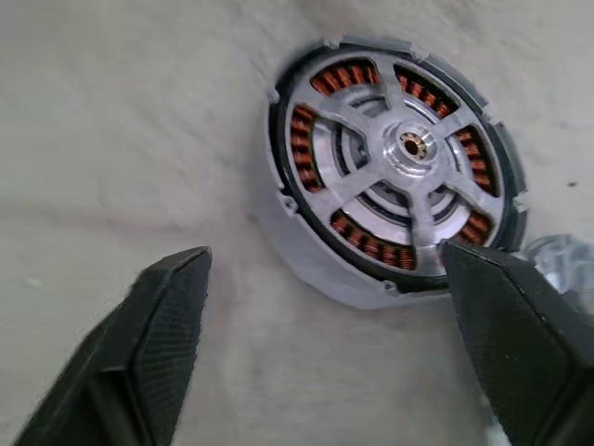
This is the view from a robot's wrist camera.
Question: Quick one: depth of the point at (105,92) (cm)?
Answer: The point at (105,92) sits about 11.7 centimetres away.

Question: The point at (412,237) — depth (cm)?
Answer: I'd say 11.2 centimetres.

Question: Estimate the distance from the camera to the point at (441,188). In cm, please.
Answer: 12.1 centimetres or so.

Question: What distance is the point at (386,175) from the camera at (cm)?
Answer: Maybe 11.4 centimetres.

